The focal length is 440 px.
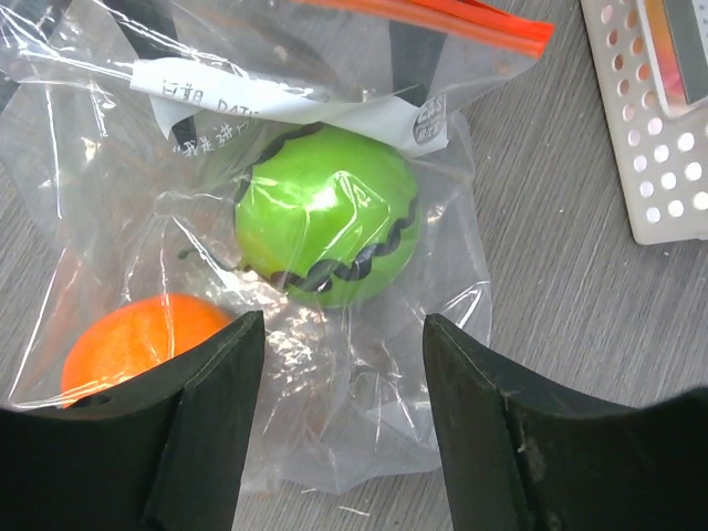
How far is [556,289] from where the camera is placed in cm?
25.1

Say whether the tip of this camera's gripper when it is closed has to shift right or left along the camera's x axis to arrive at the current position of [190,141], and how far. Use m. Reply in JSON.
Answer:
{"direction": "left", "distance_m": 0.059}

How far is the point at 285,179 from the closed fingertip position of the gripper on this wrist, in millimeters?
63

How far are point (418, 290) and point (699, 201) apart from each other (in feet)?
0.459

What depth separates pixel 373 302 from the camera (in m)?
0.241

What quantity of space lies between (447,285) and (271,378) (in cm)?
10.9

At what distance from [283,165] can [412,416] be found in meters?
0.150

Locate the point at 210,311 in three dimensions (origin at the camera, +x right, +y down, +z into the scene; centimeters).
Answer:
(-6.0, 1.8, 19.1)

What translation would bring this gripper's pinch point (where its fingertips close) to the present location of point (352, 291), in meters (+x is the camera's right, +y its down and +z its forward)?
(0.004, -0.009, 0.042)

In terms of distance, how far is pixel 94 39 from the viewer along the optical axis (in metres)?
0.240

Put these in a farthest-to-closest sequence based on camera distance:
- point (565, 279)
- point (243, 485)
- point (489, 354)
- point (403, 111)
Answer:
1. point (565, 279)
2. point (243, 485)
3. point (403, 111)
4. point (489, 354)

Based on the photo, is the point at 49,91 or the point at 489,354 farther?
the point at 49,91

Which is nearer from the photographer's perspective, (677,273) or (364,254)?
(364,254)

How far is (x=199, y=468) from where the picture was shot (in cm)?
8.7

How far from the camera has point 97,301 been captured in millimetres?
229

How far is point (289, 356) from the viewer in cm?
23.4

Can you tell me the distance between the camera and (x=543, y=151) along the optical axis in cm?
25.8

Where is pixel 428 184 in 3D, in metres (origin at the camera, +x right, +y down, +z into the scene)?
(0.046, -0.050, 0.250)

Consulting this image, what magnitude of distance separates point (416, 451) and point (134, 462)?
0.657ft

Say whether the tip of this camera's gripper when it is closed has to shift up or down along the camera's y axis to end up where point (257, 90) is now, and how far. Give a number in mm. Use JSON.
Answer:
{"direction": "up", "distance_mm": 75}

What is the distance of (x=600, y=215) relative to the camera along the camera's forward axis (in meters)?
0.257

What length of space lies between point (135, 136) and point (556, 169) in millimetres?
243

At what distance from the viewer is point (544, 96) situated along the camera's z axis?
0.857 feet

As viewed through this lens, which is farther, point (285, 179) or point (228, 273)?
point (228, 273)

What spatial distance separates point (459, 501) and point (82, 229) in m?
0.226

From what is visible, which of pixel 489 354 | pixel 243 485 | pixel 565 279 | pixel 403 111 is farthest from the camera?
pixel 565 279

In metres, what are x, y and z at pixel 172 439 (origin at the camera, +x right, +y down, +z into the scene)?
(-0.030, 0.029, 0.074)
